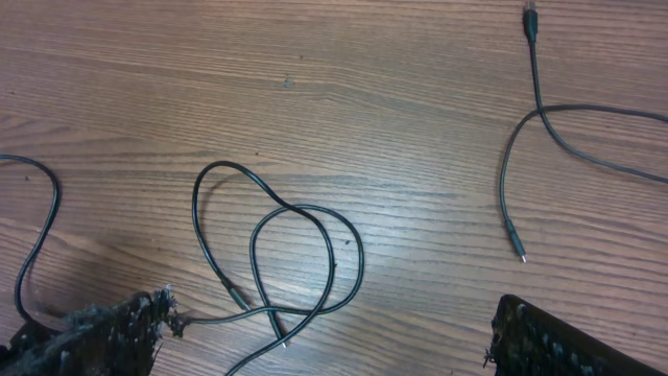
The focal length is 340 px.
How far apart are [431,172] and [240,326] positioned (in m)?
0.245

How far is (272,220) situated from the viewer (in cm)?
35.2

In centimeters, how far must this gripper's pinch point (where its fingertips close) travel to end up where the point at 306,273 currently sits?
24.7

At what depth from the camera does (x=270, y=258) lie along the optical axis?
0.342 m

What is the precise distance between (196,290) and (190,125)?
7.21 inches

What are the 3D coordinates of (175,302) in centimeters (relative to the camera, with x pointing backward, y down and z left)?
(-34.0, 11.7, 15.7)

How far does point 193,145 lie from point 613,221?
0.437 m

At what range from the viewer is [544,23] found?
37.9 cm

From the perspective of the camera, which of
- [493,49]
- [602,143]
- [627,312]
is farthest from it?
[493,49]

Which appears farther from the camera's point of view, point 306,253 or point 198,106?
point 198,106

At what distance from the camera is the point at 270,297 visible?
0.333 m

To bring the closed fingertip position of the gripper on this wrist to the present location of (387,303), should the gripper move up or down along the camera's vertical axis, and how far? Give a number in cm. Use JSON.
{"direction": "down", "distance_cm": 7.7}

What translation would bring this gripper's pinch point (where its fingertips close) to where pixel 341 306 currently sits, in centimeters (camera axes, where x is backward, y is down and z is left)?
(-22.9, 8.0, -1.0)

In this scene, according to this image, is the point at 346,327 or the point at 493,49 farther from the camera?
the point at 493,49

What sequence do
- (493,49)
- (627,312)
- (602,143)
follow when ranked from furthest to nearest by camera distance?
(493,49)
(602,143)
(627,312)

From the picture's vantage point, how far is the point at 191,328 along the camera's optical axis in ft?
1.091

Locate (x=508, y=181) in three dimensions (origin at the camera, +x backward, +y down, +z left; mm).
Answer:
(-340, -5, -179)

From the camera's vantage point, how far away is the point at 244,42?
0.410 m

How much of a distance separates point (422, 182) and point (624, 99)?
230 mm

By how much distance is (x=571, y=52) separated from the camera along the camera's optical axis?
1.207 feet

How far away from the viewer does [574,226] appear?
12.75 inches

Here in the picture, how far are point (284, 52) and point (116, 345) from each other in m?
0.380

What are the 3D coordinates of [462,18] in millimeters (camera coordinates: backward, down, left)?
(-390, -195, -153)

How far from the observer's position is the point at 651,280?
0.307 meters

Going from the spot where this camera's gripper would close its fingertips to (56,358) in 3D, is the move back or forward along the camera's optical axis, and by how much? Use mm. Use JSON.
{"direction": "back", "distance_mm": 36}

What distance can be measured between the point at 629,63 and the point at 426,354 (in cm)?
37.2

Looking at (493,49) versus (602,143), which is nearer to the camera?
(602,143)
